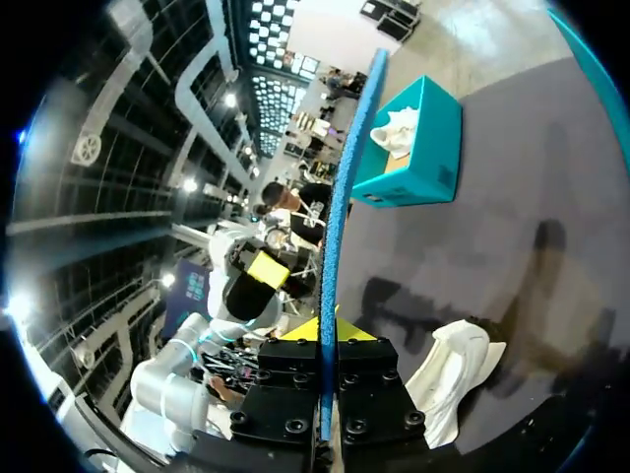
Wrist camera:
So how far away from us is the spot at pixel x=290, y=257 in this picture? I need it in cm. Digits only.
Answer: 266.2
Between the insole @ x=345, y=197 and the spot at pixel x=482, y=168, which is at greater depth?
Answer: spot at pixel x=482, y=168
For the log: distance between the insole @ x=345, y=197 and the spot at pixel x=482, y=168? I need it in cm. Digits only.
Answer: 41.0
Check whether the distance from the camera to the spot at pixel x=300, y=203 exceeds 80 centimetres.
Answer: yep
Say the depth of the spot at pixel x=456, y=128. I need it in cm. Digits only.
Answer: 37.8
